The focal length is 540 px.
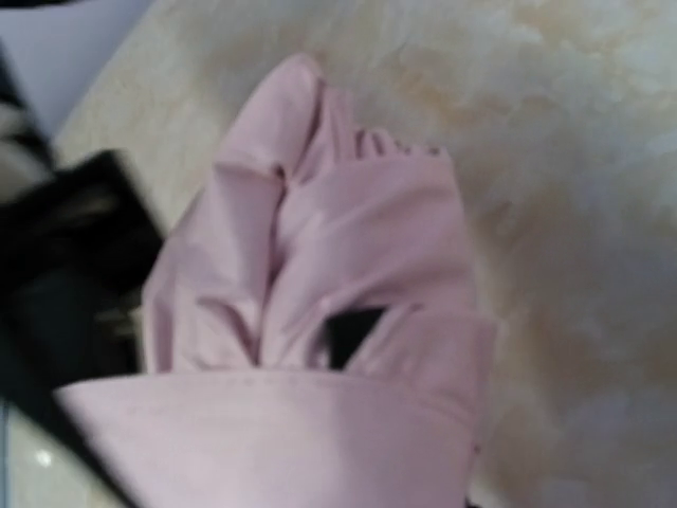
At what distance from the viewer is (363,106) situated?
0.25m

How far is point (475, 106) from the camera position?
202 mm

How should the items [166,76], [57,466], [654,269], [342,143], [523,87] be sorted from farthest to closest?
[166,76] > [57,466] > [523,87] > [654,269] > [342,143]

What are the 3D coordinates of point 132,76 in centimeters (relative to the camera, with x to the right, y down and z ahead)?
(-21.0, -18.6, 53.0)

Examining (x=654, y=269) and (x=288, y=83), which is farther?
(x=654, y=269)

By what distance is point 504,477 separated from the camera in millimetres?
141

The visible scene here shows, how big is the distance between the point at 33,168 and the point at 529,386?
169mm

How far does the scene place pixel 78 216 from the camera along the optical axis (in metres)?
0.15

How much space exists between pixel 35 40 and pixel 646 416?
2.400 feet

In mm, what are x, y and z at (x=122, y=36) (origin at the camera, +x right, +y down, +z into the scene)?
(-275, -284, 648)

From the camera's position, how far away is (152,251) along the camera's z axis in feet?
0.53

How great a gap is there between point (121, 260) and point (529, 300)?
0.12m

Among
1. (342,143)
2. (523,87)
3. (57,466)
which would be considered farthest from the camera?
(57,466)

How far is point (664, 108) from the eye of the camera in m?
0.15

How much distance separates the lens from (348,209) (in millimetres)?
80

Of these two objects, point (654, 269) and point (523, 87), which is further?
point (523, 87)

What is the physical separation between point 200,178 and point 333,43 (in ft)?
0.38

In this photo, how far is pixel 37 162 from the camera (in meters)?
0.17

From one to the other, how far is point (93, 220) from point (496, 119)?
0.474 feet

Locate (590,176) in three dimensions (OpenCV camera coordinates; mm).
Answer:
(81, -25, 159)

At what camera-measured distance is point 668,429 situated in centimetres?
11.8

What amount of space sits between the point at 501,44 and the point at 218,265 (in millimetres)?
178

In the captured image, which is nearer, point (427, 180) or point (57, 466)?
point (427, 180)
